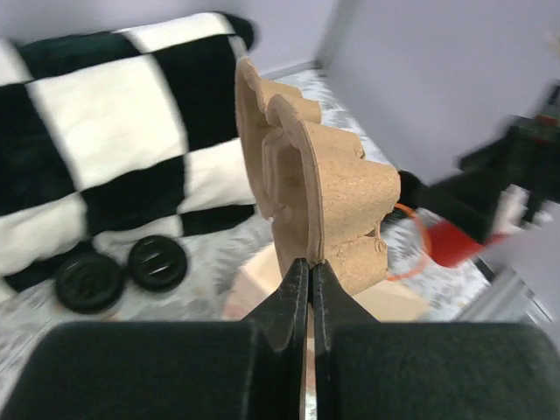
Q: To grasp the black round lid at (156, 260), what opening width is needed? Tell me briefly.
A: About 80 millimeters across.
Q: How far away from the viewer does the brown pulp cup carrier at (326, 192) sit? Answer in a sentence.
A: Its depth is about 135 millimeters.
Q: how far apart the brown pulp cup carrier at (326, 192) and the black round lid at (156, 260)
Tell me briefly.
A: 479 millimeters
